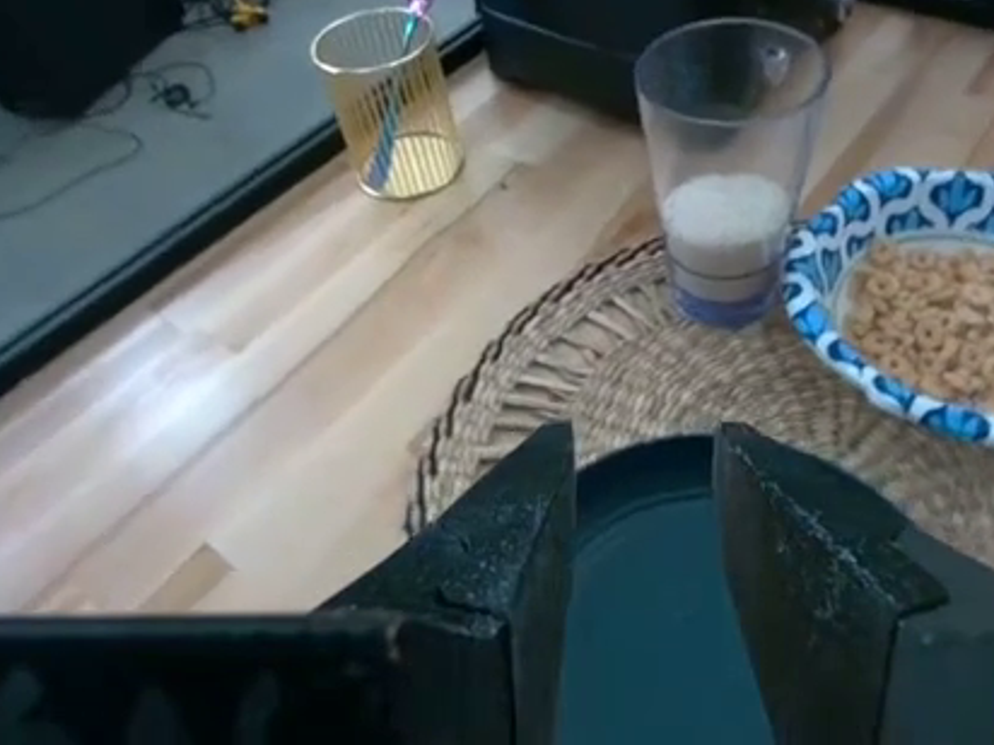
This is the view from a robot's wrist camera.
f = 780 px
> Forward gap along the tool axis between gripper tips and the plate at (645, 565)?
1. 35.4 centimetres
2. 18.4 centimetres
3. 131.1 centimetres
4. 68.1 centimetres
2
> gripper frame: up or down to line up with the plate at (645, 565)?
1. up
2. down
2
